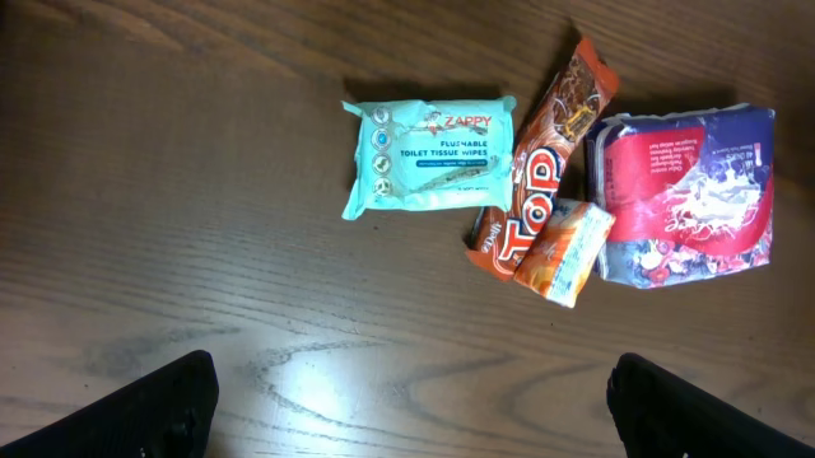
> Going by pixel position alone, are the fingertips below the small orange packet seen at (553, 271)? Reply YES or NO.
YES.
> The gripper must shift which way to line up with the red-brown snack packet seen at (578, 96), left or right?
right
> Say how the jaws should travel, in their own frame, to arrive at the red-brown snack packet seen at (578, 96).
Move the gripper 119mm to the right, 29mm up and 233mm forward.
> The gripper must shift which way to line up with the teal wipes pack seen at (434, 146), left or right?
right
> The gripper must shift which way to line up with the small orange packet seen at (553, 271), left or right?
right
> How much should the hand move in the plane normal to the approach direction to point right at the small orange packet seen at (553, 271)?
Aligning the claw with the small orange packet seen at (553, 271) in the tool frame takes 100mm to the right and 81mm down.
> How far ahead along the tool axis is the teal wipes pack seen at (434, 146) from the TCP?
That'd be 201mm.
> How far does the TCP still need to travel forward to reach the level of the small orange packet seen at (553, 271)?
176mm more.
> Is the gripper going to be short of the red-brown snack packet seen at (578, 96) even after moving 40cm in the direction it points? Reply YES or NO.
NO
